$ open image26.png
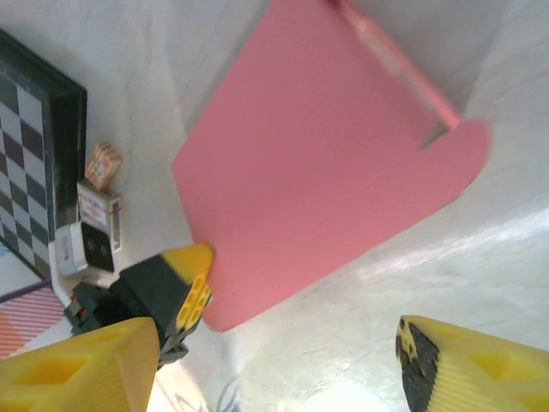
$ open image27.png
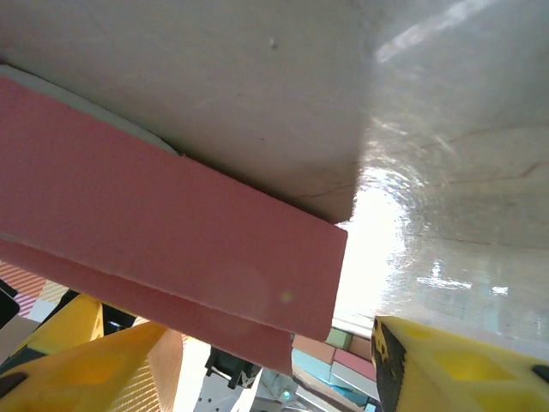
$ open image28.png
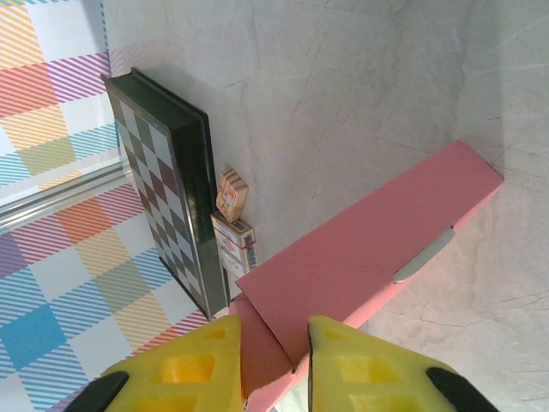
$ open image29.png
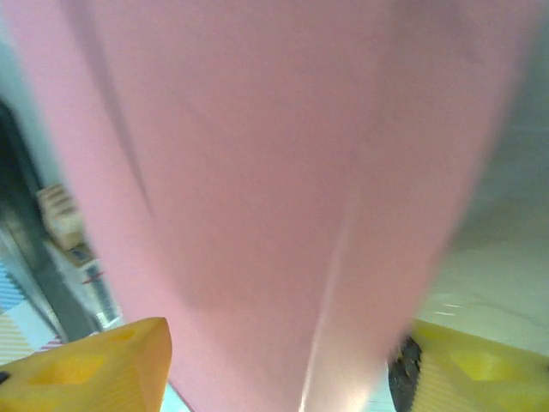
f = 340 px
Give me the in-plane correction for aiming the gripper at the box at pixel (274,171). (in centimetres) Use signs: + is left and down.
+0.0, -3.7

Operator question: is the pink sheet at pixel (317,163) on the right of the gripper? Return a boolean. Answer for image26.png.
True

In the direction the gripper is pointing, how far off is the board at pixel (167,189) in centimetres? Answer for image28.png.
31.1

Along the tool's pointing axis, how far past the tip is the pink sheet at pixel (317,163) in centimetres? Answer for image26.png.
11.7

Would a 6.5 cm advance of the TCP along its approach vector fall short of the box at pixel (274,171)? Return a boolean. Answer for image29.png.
False

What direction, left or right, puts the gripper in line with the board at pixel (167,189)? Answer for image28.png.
left

